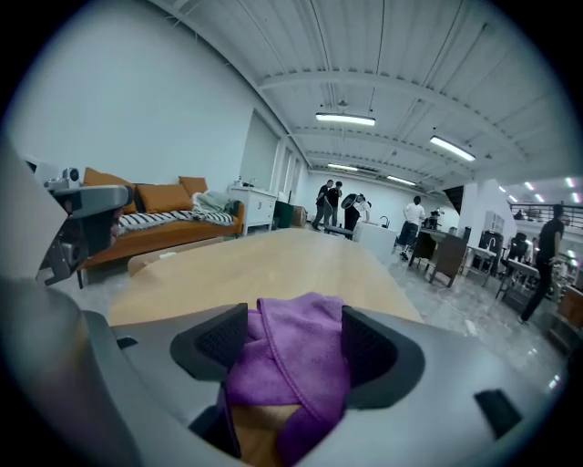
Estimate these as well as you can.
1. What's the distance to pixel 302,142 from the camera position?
About 4167 mm.
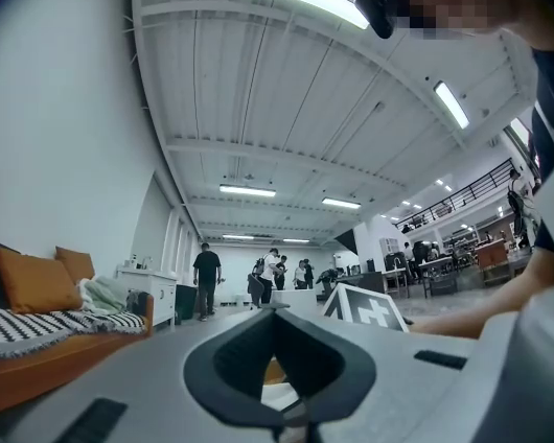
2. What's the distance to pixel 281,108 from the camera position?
About 2007 mm.
